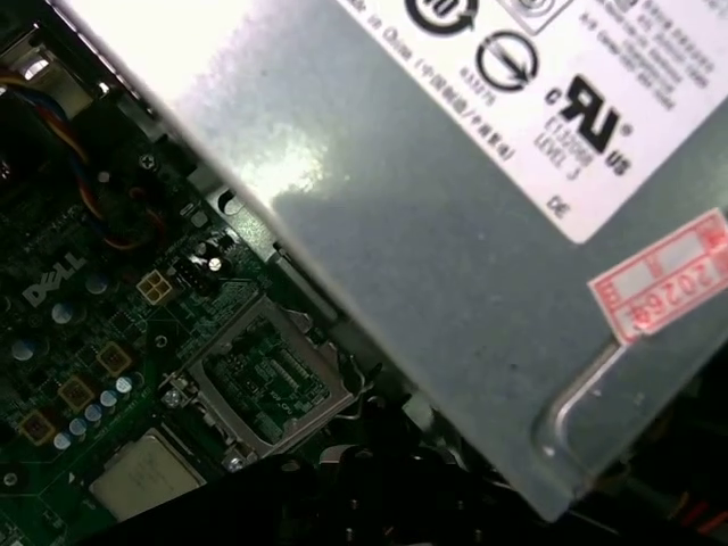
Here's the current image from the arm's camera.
Euclidean the white label @ (580, 188)–the cpu @ (142, 472) (cm) = 18
Euclidean the spot at (117, 332)–the spot at (288, 446) (cm) = 8
Euclidean the spot at (182, 397)–the spot at (688, 107) (cm) = 18
Euclidean the spot at (224, 247)–the spot at (79, 229) (cm) = 6
the cpu @ (142, 472) depth (cm) = 17
proximity winner the spot at (224, 247) vs the white label @ (580, 188) = white label @ (580, 188)
which nearer the spot at (688, 107) or the spot at (57, 19) = spot at (688, 107)
the spot at (117, 332) range from camera (cm) = 18
